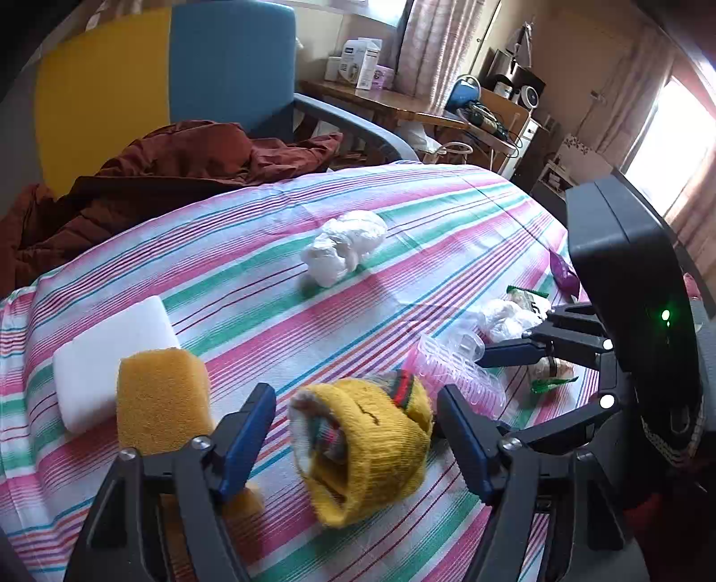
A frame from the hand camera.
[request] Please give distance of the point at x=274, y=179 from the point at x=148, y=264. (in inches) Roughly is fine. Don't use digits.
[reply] seven inches
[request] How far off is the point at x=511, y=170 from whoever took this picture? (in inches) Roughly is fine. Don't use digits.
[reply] sixty-eight inches
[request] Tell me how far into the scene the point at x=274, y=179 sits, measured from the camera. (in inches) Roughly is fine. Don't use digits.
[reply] twelve inches
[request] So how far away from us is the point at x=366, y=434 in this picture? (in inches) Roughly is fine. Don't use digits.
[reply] four inches
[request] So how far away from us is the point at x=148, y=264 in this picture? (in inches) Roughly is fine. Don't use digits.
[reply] seven inches
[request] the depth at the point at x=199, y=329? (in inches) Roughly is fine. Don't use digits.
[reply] six inches
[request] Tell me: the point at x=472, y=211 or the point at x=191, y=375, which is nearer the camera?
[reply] the point at x=191, y=375
